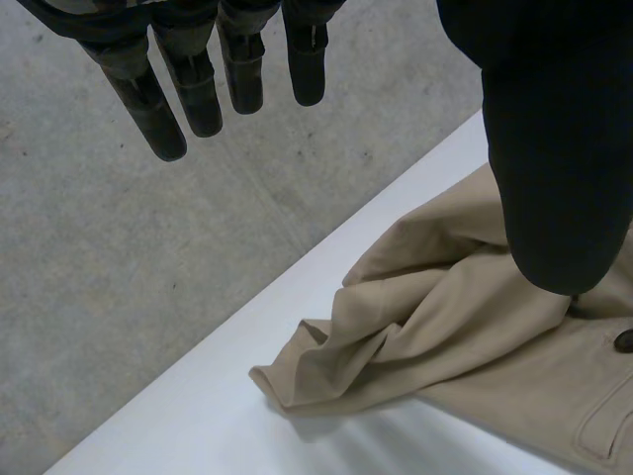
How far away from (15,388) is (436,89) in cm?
89.7

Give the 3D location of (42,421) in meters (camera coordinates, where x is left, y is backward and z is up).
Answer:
(0.401, -0.560, -0.263)

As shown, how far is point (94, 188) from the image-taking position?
0.569 metres

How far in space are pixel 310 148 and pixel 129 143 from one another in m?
0.297

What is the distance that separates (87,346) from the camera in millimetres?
578

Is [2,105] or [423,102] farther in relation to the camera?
[423,102]

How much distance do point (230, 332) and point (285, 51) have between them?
481mm

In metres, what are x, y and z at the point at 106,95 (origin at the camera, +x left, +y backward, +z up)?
(0.311, -0.567, 0.214)

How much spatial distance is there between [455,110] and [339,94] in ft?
0.919

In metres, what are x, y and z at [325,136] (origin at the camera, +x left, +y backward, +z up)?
(-0.016, -0.714, 0.192)

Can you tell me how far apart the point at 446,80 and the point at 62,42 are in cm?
69.2

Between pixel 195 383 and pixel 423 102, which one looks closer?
pixel 195 383

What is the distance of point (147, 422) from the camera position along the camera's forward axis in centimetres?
50.7

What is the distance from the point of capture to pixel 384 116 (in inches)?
29.96

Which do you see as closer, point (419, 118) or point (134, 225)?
point (134, 225)

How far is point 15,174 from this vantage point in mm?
531

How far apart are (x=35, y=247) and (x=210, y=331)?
281 mm

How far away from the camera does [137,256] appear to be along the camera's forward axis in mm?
599

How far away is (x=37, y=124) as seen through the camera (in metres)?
0.536

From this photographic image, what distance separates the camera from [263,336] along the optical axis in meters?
0.534

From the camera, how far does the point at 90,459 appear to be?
0.510 m
